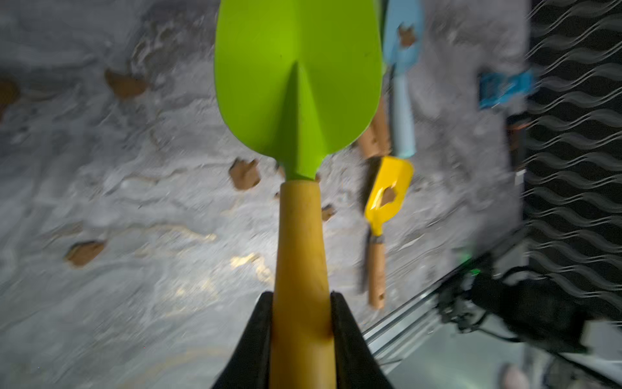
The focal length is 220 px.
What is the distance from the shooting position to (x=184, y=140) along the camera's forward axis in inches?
7.58

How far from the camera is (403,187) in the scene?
0.31 metres

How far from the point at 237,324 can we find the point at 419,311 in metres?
0.33

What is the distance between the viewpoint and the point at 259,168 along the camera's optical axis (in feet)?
0.74

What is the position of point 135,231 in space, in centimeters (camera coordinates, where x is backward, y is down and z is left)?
(-18.1, 3.7, 14.3)

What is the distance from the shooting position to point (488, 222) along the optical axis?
0.49 meters

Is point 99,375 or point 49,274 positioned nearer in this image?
point 49,274

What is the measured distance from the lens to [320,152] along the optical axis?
0.10 meters

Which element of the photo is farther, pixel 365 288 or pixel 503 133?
pixel 503 133

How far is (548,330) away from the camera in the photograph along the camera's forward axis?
0.33m

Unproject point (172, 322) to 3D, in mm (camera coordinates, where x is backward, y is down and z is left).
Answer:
(-201, 120, 124)

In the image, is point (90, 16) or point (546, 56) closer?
point (90, 16)

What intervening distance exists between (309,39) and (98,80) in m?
0.17

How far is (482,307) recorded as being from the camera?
1.360 ft

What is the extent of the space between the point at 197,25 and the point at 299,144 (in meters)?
0.18

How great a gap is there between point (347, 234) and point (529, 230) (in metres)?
0.62

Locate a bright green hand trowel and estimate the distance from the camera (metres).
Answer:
(298, 83), 0.094 metres

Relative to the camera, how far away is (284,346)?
6.6 cm
